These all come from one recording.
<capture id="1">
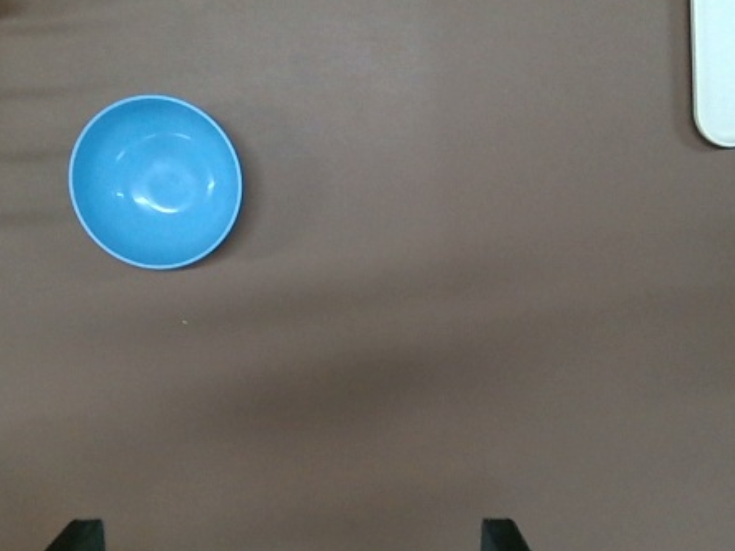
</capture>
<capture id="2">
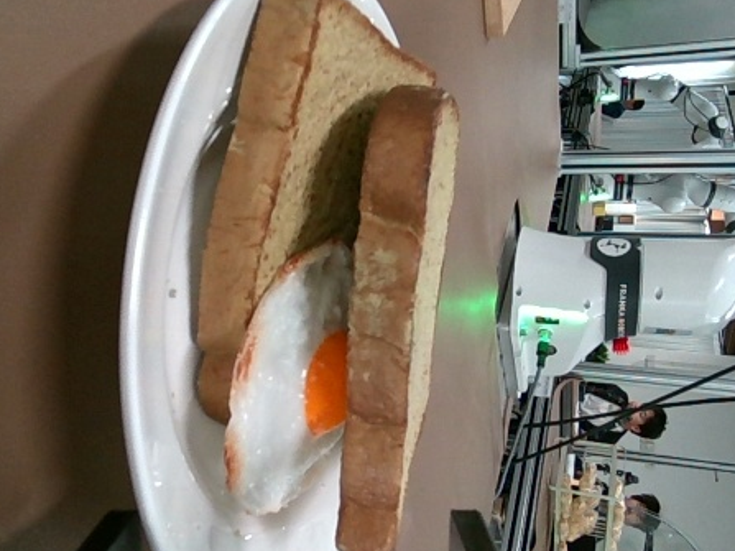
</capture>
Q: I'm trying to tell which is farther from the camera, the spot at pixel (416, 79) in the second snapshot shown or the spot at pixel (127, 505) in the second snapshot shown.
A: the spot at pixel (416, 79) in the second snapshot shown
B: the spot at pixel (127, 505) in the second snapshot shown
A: A
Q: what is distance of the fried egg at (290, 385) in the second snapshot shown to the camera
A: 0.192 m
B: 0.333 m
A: A
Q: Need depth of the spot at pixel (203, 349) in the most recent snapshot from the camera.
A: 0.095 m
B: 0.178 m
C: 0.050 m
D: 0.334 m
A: B
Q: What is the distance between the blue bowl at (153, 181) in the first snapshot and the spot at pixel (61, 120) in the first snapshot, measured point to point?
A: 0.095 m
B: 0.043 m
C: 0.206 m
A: A
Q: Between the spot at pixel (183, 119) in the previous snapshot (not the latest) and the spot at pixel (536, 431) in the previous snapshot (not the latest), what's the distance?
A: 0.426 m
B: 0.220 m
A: A
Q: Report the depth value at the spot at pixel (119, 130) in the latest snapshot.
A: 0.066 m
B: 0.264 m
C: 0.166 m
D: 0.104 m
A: C
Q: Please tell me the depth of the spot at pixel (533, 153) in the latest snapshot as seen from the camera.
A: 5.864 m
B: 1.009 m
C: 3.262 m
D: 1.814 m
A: B
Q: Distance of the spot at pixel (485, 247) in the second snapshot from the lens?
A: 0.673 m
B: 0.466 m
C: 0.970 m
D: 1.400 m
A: A
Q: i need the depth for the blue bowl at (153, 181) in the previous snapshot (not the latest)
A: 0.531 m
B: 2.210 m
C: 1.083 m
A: A
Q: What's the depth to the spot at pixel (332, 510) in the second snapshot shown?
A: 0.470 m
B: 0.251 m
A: B
